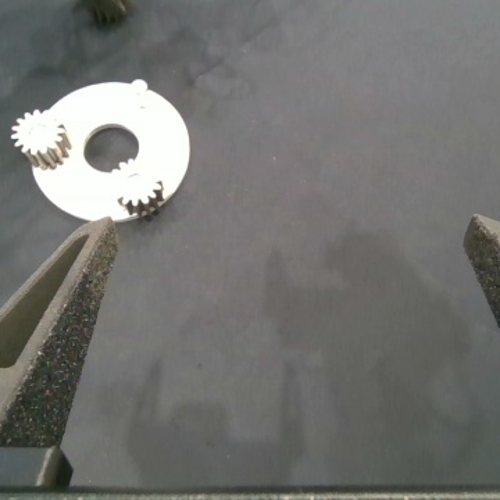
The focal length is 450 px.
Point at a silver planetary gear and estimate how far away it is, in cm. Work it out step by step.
Location: (40, 134)
Edge pixels: (22, 118), (62, 161)
Span in the image = sqrt((62 - 22)**2 + (161 - 118)**2) = 59 px
Physical span ~ 4.8 cm
Depth = focal length * physical span / span in the image = 450 * 4.8 / 59 = 36.6 cm
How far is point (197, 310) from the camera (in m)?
0.37
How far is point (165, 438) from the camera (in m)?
0.34
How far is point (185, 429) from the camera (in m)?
0.34
